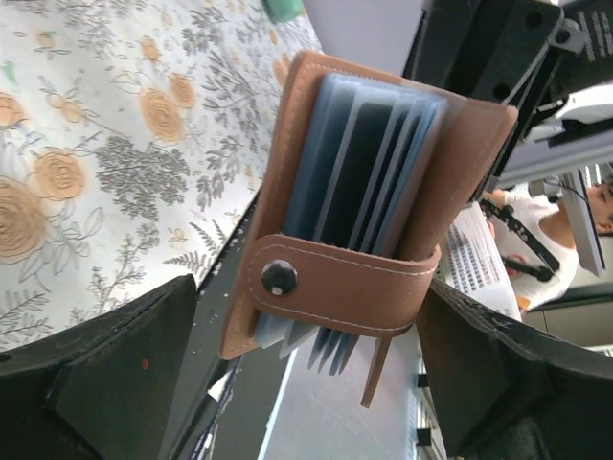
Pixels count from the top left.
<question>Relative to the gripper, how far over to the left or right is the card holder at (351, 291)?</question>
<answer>right by 1.2 cm</answer>
